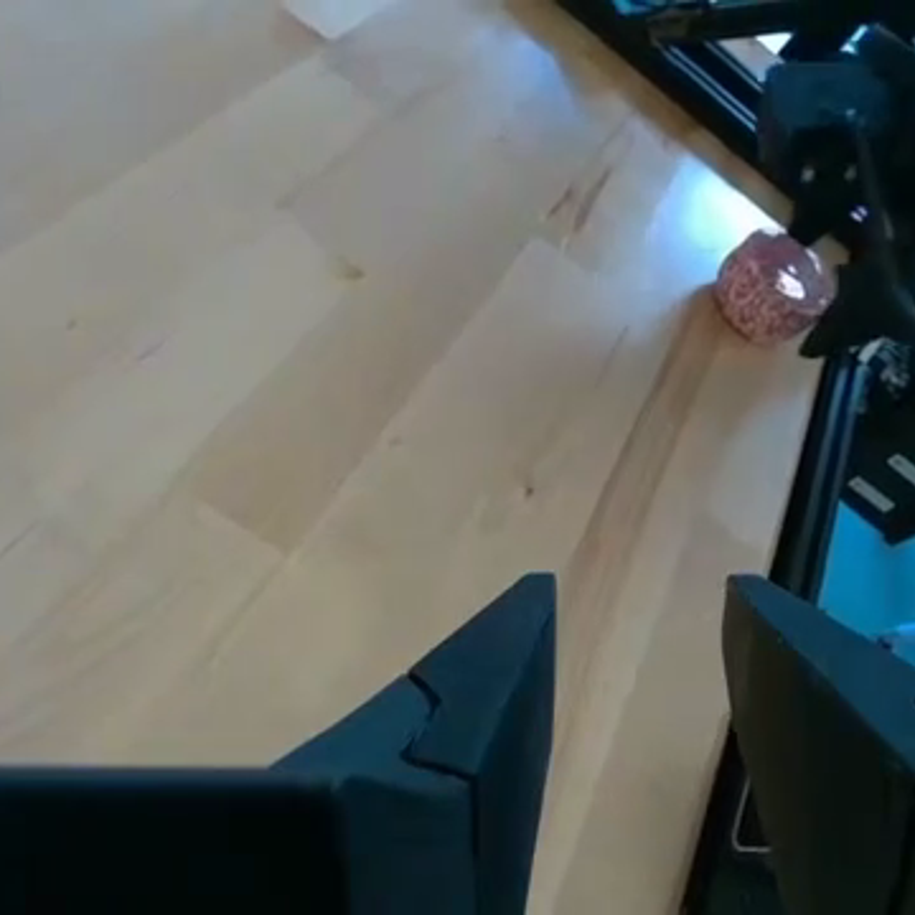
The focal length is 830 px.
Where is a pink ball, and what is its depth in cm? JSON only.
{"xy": [776, 283], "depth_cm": 46.3}
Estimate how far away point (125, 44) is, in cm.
35.5
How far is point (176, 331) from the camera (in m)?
0.303
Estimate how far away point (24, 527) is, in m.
0.248
